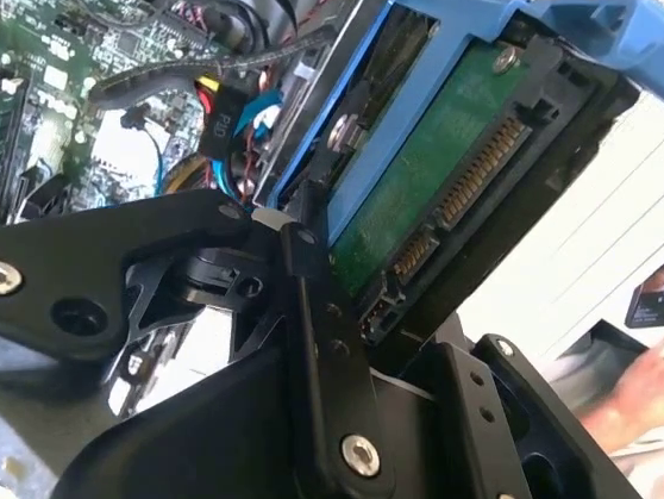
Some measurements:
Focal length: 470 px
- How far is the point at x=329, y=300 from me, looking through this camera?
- around 9.7 cm
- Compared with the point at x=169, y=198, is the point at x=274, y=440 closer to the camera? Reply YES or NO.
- YES
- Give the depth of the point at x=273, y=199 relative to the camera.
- around 21.0 cm
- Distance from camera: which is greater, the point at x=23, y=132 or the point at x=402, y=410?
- the point at x=23, y=132
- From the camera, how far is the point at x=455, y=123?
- around 10.6 cm
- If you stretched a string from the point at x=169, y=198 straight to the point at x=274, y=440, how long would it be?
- around 5.7 cm
